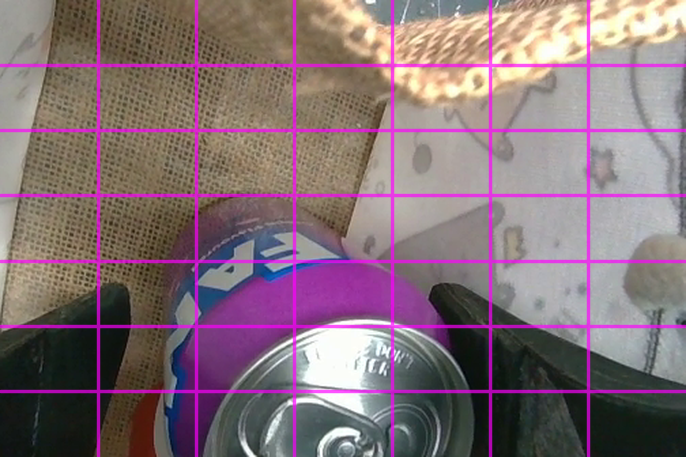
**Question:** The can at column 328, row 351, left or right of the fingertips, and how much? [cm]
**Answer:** right 1.1 cm

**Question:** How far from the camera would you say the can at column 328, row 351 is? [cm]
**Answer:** 9.5 cm

